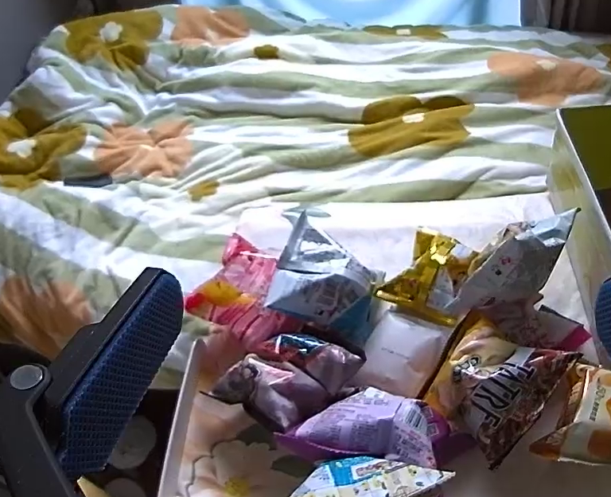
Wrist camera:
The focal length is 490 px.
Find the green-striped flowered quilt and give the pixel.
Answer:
(274, 126)
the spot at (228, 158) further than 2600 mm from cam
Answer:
No
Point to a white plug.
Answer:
I can't answer that: there isn't a white plug in the photo.
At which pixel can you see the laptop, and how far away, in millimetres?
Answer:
I'd need a view that shows the laptop, and this one doesn't.
